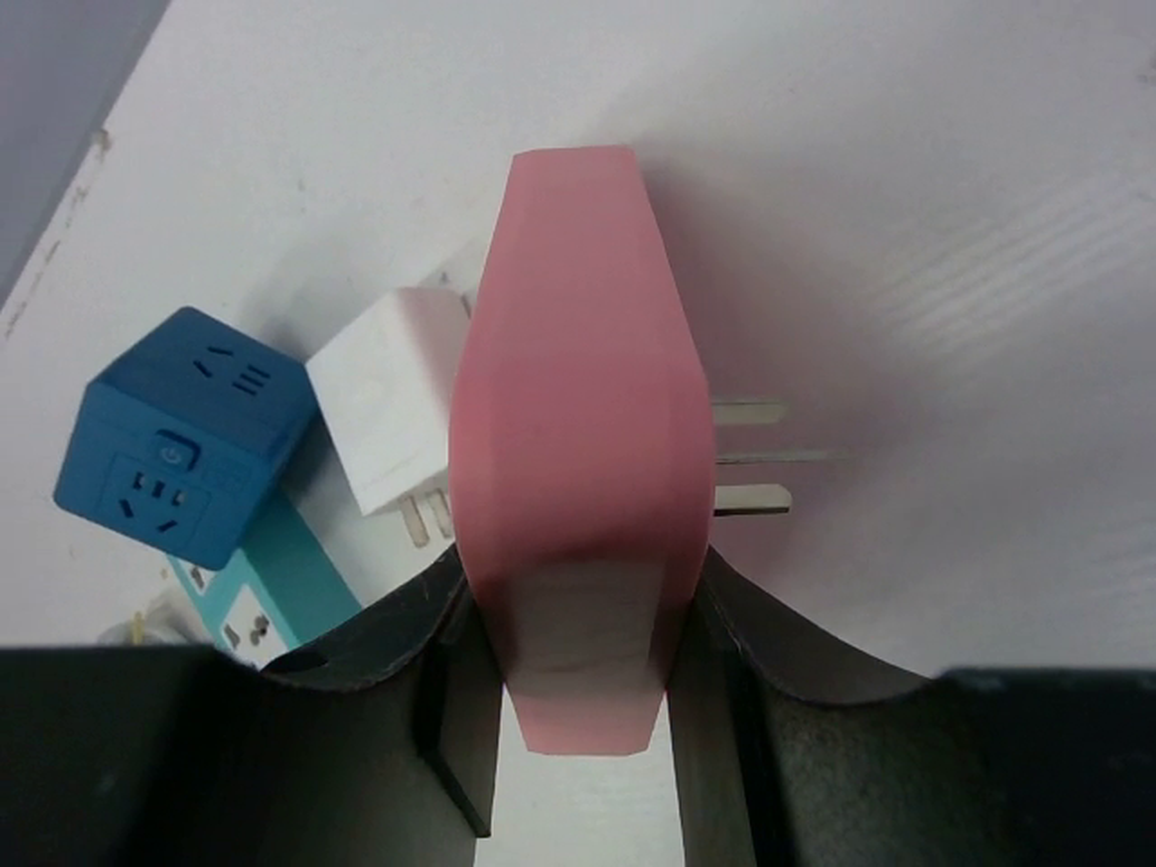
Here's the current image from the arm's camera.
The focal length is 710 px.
Q1. Compute the real length of the pink adapter at pixel (580, 414). No need to be exact.
A1. 13 cm

Q2. Please determine how far apart the pink adapter at pixel (580, 414) and the white plug at pixel (383, 374) are. No need to be exact.
A2. 15 cm

Q3. the depth at the pink adapter at pixel (580, 414)? No need to be exact.
A3. 8 cm

Q4. What's the actual width across the pink adapter at pixel (580, 414)? No need to be exact.
A4. 3 cm

